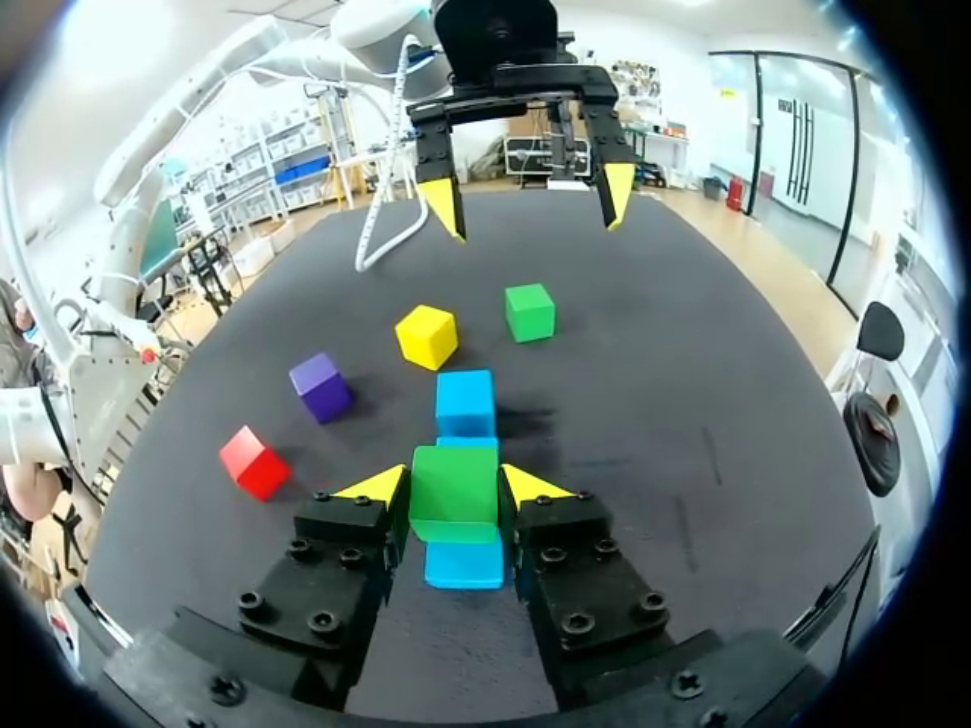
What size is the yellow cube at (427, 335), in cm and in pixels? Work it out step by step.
Real span ~ 4.6 cm
Endpoints: (405, 358), (449, 314)
Span in the image = sqrt((449 - 405)**2 + (358 - 314)**2) = 62 px
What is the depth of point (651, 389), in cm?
18.8
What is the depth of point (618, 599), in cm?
4.4
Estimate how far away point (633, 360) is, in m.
0.210
